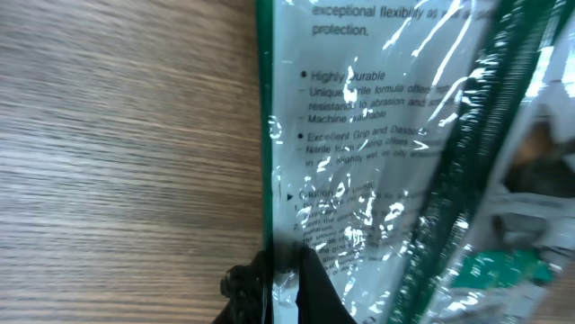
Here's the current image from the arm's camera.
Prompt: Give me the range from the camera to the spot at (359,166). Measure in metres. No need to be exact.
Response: I'd say 0.09 m.

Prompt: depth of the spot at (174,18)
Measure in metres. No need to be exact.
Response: The depth is 0.07 m.

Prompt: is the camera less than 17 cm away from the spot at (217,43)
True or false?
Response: true

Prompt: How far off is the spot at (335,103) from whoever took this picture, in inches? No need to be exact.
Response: Looks like 3 in.

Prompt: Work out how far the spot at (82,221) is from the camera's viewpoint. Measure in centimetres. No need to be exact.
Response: Maybe 9 cm.

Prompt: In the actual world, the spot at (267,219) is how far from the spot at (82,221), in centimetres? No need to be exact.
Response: Around 6 cm, point to point.

